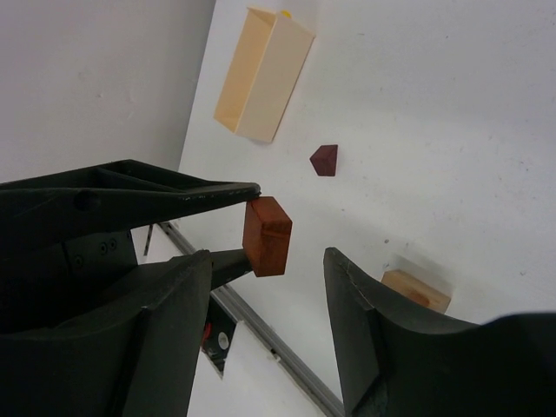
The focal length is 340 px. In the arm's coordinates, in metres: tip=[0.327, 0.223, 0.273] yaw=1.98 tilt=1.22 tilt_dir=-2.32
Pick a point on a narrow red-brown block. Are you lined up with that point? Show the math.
Narrow red-brown block: at (267, 229)
Spot straight below the gripper: (289, 255)
Gap right in the image ≈ -0.002 m
Gap up in the image ≈ 0.012 m
Image right, in the arm's axes = (cos(yaw), sin(yaw)) = (cos(1.98), sin(1.98)) = (-0.398, 0.917)
Image up, in the arm's axes = (-sin(yaw), cos(yaw)) = (-0.917, -0.398)
Move = gap right · image right + gap up · image up = -0.002 · (-0.398, 0.917) + 0.012 · (-0.917, -0.398) = (-0.010, -0.007) m
Goal = tip + move = (0.327, 0.223) + (-0.010, -0.007) = (0.317, 0.216) m
Length of the move = √((-0.010)² + (-0.007)²) = 0.012 m
Lined up (within 0.02 m)? 0.012 < 0.02, so yes
